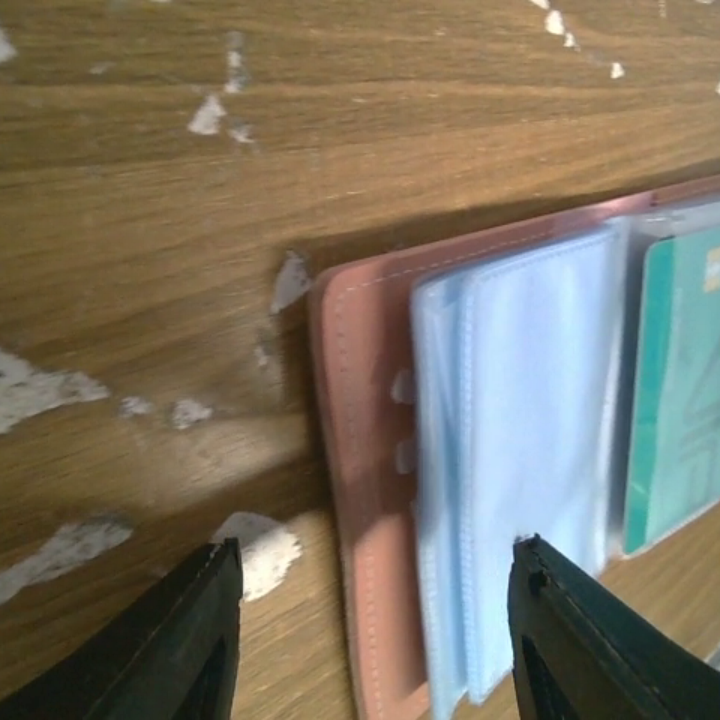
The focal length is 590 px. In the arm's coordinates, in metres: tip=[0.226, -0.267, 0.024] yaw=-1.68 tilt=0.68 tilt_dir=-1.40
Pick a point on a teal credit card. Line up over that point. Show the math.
Teal credit card: pixel (708, 278)
Spot straight below the gripper: (319, 535)
Offset right in the image ≈ 0.105 m
Offset up in the image ≈ 0.039 m
Image right, in the arm's axes = (cos(yaw), sin(yaw)) = (cos(-1.68), sin(-1.68)) = (-0.109, -0.994)
Image up, in the arm's axes = (-sin(yaw), cos(yaw)) = (0.994, -0.109)
Move = offset right * image right + offset up * image up = 0.105 * (-0.109, -0.994) + 0.039 * (0.994, -0.109) = (0.027, -0.109) m
Goal = tip + move = (0.226, -0.267) + (0.027, -0.109) = (0.253, -0.376) m
Distance to move = sqrt(0.027^2 + (-0.109)^2) = 0.112 m
Lined up to begin with (within 0.02 m)? 0.112 >= 0.02, so no
